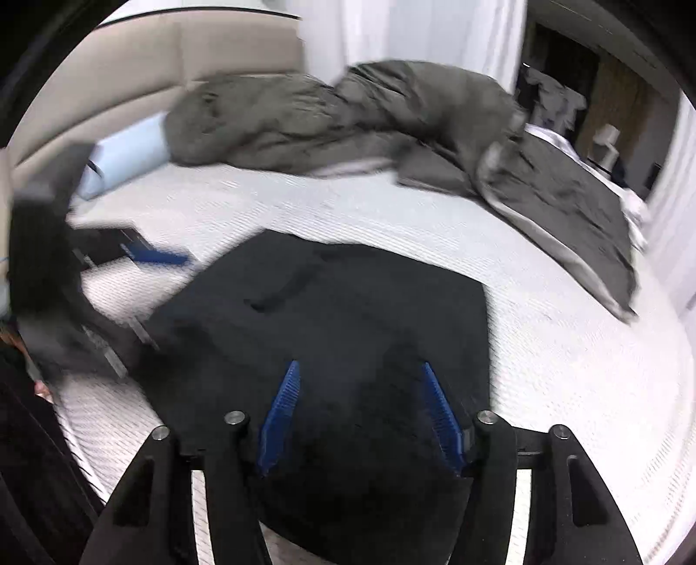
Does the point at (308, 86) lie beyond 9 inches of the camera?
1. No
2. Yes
2
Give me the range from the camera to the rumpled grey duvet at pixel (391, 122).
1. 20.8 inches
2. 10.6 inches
1
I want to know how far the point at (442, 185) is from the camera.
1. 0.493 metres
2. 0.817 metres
1
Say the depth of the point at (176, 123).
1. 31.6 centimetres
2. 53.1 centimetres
2
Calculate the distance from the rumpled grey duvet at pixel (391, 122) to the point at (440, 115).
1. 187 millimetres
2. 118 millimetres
2
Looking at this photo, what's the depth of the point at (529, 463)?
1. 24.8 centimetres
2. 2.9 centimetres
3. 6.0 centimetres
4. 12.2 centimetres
3
